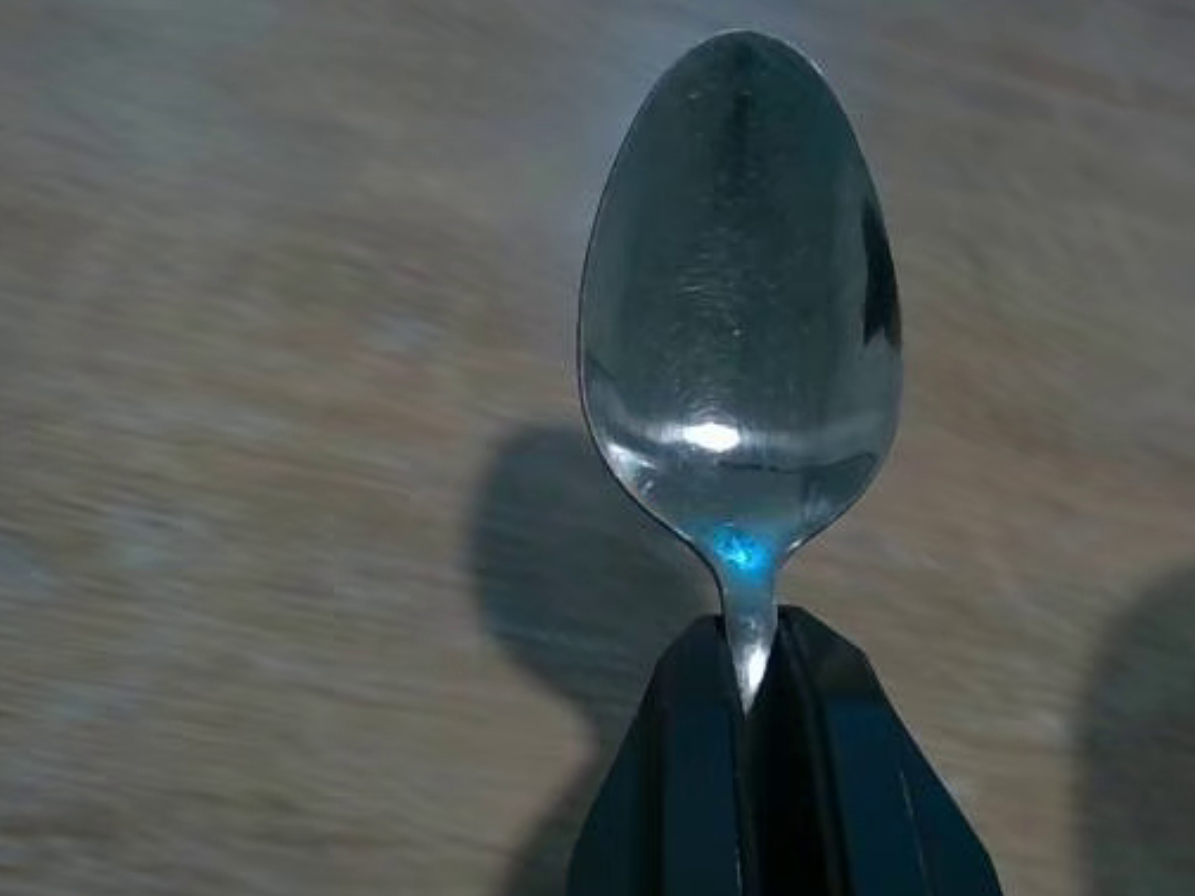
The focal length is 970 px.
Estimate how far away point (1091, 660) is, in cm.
16.1
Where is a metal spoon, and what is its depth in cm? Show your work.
Pixel: (743, 297)
Opposite edges: (579, 342), (899, 342)
Size in pixels = 899 − 579 = 320 px
Real size ≈ 4.0 cm
Depth = focal length × real size / size in pixels = 970 × 4.0 / 320 = 12.1 cm
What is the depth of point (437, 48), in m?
0.238
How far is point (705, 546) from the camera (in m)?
0.112
